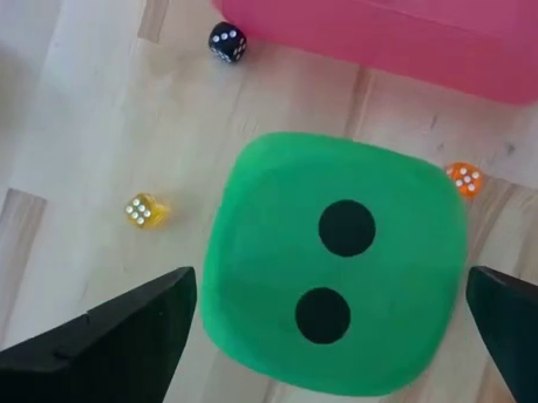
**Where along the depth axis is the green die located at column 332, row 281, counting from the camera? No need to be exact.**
4 inches

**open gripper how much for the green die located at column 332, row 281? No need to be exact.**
3 inches

